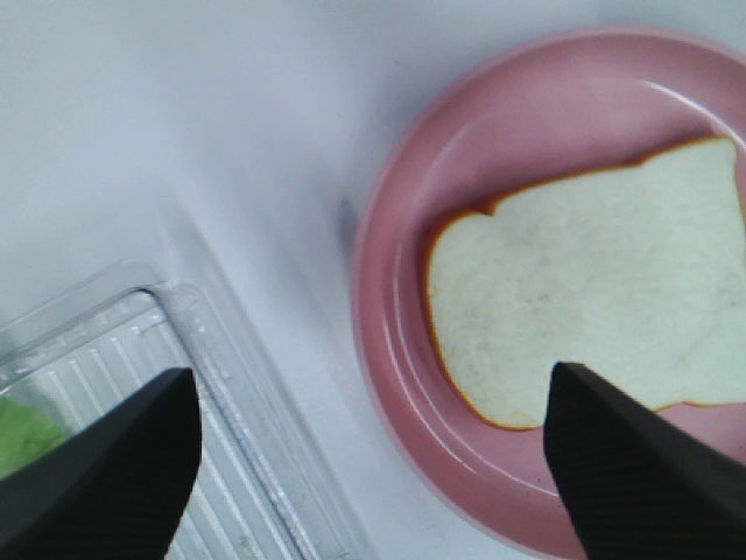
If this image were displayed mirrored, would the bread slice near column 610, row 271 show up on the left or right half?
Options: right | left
left
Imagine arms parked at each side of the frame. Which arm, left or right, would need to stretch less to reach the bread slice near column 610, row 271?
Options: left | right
right
